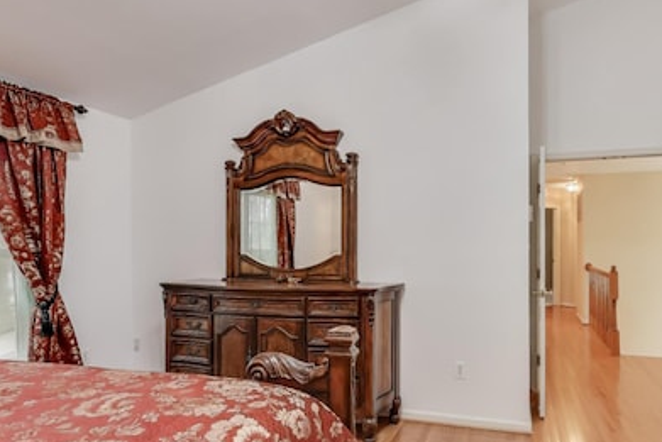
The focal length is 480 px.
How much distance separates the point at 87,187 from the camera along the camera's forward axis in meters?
4.01

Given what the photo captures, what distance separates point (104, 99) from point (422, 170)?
2.46 m

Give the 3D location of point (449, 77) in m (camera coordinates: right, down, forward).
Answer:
(0.83, -0.98, 3.25)

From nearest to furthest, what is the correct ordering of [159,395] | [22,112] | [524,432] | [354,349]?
[159,395]
[354,349]
[524,432]
[22,112]

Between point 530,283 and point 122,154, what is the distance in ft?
11.2

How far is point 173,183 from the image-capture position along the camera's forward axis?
417 cm

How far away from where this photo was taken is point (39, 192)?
11.7ft

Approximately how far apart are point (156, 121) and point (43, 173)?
3.23 feet

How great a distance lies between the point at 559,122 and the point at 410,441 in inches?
104

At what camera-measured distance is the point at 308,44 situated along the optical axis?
12.2 ft

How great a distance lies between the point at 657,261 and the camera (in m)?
6.02

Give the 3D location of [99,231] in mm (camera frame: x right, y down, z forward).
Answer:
(-1760, 94, 4073)

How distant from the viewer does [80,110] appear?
3.93 metres

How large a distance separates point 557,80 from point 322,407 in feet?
11.3

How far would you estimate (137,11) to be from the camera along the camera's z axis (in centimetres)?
303

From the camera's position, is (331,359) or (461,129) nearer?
(331,359)

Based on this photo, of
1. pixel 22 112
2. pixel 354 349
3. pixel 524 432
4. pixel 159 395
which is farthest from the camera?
pixel 22 112

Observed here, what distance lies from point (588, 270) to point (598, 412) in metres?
3.88

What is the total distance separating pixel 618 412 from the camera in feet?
10.3

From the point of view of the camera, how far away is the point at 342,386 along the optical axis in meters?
1.60

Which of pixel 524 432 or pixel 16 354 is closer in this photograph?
pixel 524 432

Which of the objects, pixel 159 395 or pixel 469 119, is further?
pixel 469 119

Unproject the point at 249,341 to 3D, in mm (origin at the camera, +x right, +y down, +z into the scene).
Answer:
(-512, 801, 3259)
